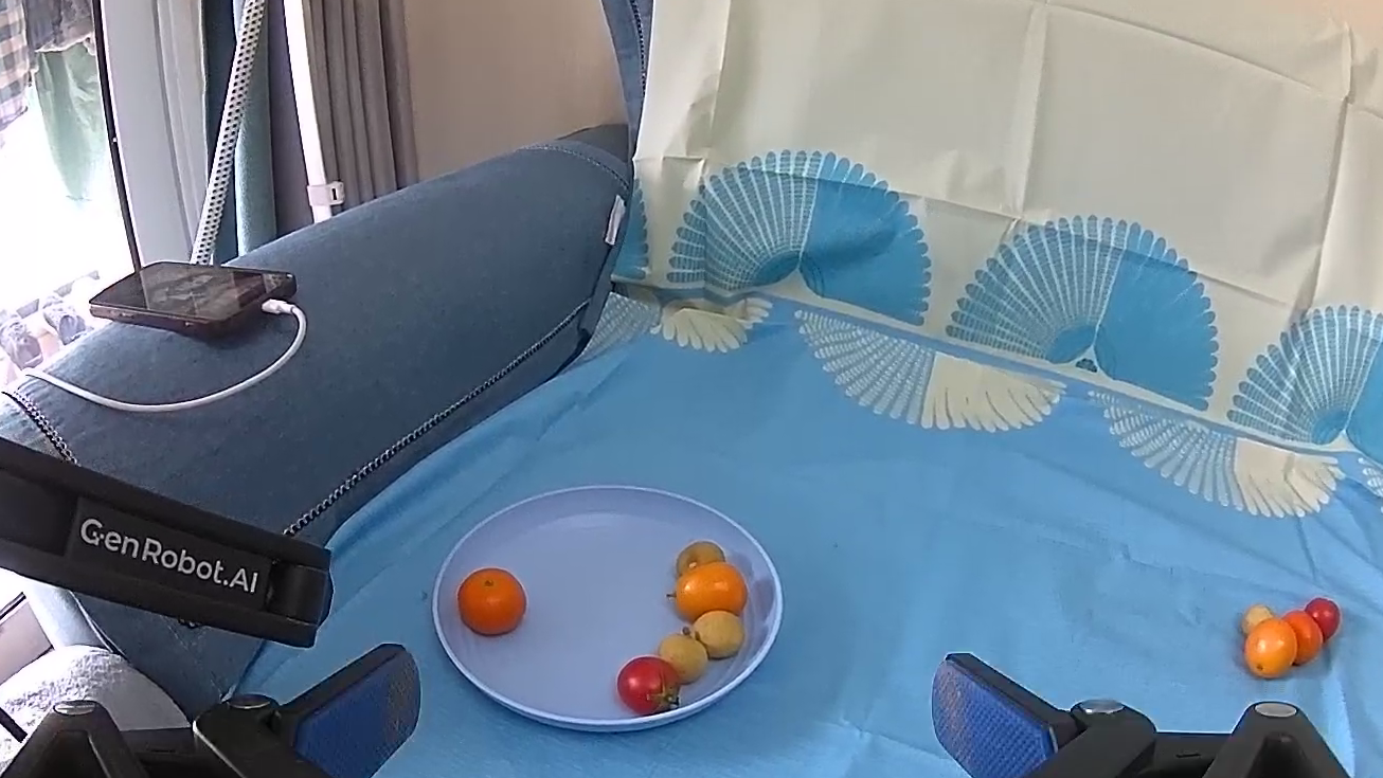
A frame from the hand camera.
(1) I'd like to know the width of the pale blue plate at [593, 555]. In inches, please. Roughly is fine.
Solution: 7 in
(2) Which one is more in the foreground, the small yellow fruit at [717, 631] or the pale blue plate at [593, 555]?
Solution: The small yellow fruit
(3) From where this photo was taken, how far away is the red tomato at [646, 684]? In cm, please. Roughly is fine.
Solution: 37 cm
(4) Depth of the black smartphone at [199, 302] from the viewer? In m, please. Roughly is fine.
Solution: 0.41 m
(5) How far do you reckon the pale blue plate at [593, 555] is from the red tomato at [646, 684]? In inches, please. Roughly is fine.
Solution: 5 in
